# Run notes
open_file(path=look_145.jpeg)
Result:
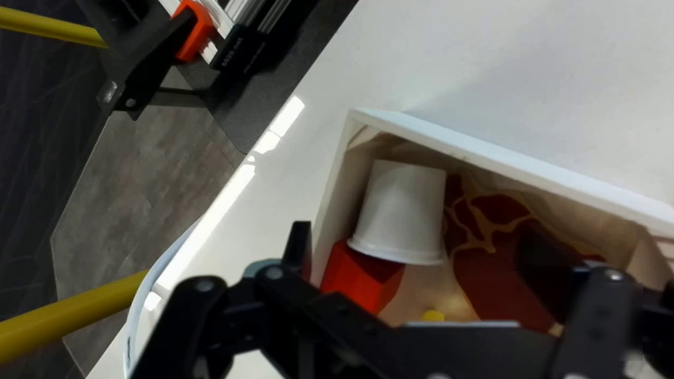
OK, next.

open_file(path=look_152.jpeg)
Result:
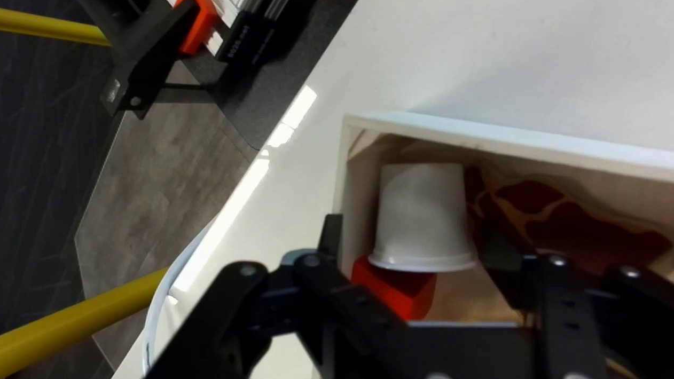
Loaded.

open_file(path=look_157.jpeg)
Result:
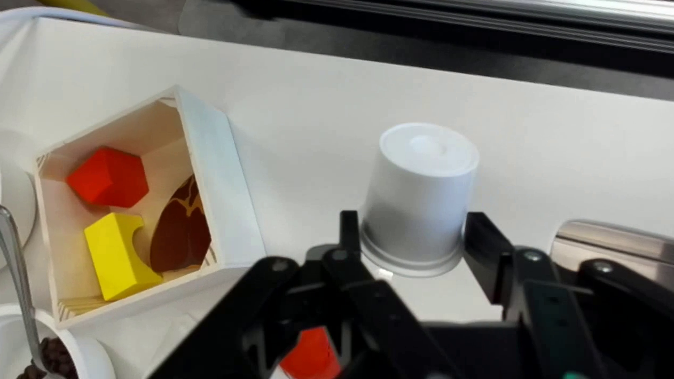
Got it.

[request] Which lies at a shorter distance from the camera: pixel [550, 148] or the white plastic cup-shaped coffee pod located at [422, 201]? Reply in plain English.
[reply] The white plastic cup-shaped coffee pod located at [422, 201], it seems.
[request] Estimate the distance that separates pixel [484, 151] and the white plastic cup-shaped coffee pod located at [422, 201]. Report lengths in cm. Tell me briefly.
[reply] Best guess: 15.3 centimeters.
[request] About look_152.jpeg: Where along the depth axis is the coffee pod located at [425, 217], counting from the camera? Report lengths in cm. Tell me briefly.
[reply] Roughly 16.2 centimeters from the viewpoint.
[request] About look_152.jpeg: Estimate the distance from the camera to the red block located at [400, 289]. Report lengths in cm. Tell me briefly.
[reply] 17.1 centimeters from the camera.
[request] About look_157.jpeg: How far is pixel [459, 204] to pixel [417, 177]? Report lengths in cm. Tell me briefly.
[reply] About 2.1 centimeters apart.
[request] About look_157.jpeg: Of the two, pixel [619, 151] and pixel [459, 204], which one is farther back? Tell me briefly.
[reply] Probably pixel [619, 151].
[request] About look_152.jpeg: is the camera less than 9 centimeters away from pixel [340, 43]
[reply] No.
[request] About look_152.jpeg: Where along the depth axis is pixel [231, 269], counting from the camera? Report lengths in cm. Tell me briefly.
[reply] 11.4 centimeters or so.
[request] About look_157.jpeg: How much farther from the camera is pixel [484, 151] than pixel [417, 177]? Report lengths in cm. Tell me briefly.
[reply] It's 13.5 centimeters farther away.
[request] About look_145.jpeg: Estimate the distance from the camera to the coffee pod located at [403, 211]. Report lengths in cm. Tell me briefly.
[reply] Around 18.2 centimeters.
